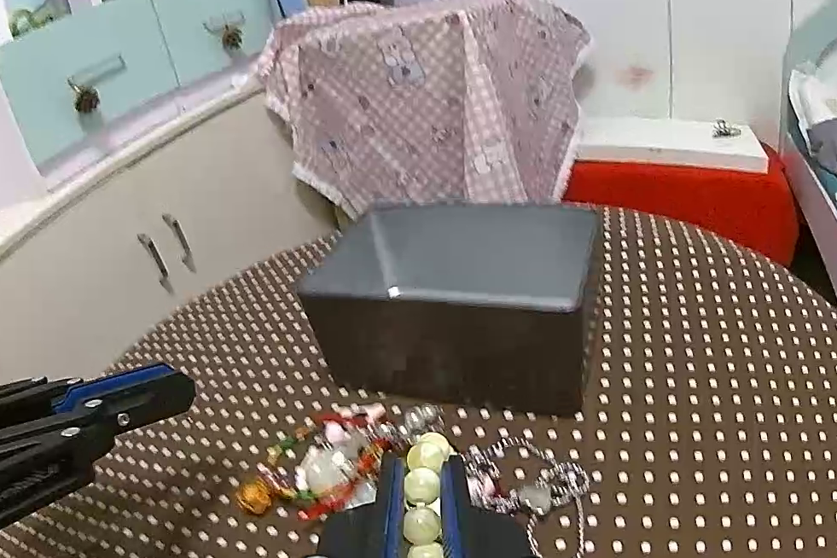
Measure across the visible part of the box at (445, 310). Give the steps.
Real size ≈ 11.2 cm
Edges: (435, 400), (458, 205)
Size in the image = √((458 - 435)² + (400 - 205)²) = 196 px
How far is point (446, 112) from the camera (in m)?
0.980
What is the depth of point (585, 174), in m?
1.340
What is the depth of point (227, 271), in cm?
102.9
